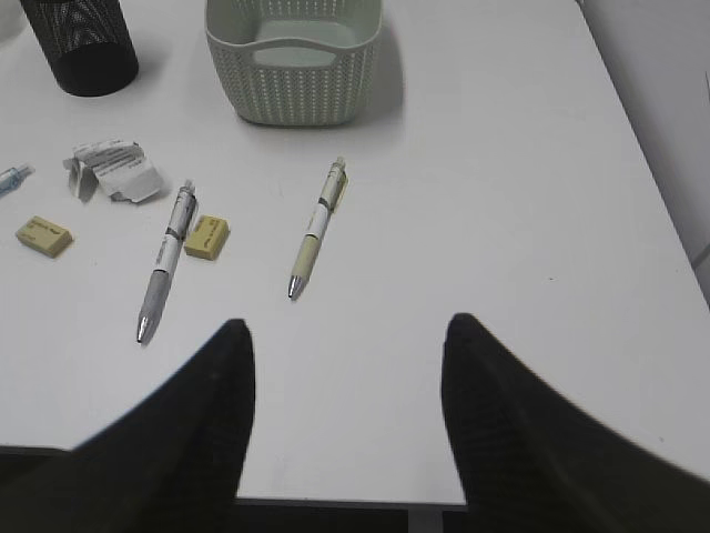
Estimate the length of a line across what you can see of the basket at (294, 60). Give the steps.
Physical size ≈ 13.2 cm
Edges: (214, 63), (374, 63)
Size in the image = 374 - 214 = 160 px
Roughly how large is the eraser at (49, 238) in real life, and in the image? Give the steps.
Physical size ≈ 3.4 cm
Edges: (23, 226), (66, 247)
Size in the image = √((66 - 23)² + (247 - 226)²) = 48 px
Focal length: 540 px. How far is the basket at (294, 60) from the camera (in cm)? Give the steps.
Depth = focal length · physical size / size in the image = 540 · 13.2 / 160 = 44.5 cm
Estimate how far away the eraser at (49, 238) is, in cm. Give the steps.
Depth = focal length · physical size / size in the image = 540 · 3.4 / 48 = 38.2 cm
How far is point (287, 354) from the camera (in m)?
0.363
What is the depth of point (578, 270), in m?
0.414
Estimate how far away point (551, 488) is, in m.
0.064
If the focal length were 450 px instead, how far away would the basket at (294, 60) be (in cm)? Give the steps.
Depth = focal length · physical size / size in the image = 450 · 13.2 / 160 = 37.1 cm
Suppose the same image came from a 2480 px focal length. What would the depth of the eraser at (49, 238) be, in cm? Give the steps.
Depth = focal length · physical size / size in the image = 2480 · 3.4 / 48 = 175.7 cm
